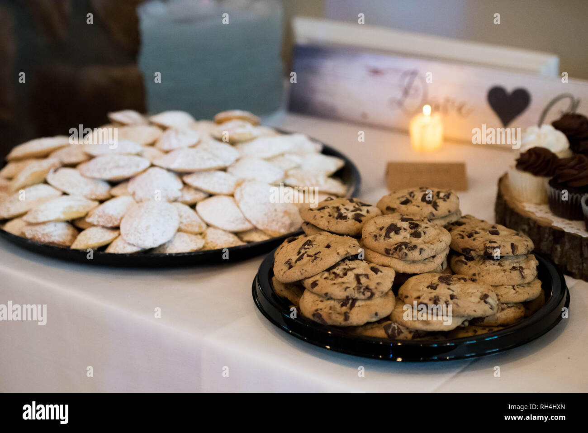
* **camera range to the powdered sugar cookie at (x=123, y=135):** 104.2 cm.
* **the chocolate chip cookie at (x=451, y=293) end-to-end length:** 7.9 cm.
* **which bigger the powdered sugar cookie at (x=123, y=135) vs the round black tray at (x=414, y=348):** The round black tray.
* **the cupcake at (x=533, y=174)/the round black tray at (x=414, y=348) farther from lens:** The cupcake.
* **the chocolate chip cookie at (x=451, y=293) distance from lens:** 72.4 cm.
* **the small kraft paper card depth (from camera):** 111.0 cm.
